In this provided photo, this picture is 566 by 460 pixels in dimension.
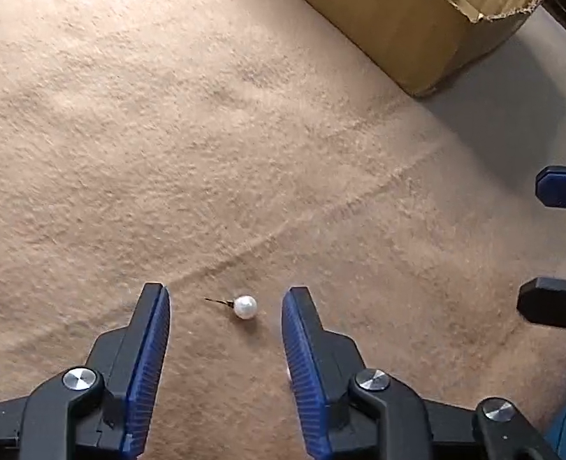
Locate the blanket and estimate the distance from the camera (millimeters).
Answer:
(10, 138), 152 millimeters

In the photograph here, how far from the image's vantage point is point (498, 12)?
28.9 centimetres

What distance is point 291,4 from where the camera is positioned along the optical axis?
0.779 feet

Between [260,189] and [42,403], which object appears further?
[260,189]

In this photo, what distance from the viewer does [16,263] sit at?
135 mm

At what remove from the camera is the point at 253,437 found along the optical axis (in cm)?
13.5

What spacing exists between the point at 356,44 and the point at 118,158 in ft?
0.51

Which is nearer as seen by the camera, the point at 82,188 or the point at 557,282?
the point at 557,282

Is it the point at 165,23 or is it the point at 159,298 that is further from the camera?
the point at 165,23

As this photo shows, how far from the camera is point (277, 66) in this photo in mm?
210

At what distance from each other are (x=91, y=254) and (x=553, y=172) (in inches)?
7.27

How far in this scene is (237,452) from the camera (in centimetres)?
13.2

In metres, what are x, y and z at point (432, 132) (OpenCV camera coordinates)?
(0.083, -0.051, 0.221)

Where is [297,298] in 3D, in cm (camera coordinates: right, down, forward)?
(0.4, 1.8, 11.5)

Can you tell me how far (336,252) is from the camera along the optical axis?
17.4cm

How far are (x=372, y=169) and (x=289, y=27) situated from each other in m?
0.10

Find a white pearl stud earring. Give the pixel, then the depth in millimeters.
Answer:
(244, 306), 151 millimeters

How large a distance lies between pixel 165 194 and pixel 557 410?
0.21m

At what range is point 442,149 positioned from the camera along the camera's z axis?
218 millimetres
